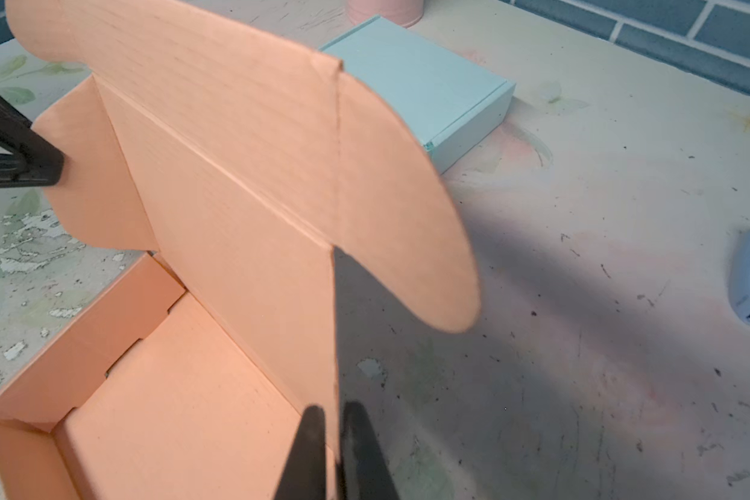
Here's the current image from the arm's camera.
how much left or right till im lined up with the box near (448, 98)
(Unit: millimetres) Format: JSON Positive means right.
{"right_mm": 99}

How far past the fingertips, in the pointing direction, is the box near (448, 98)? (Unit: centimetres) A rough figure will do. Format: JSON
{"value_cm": 26}

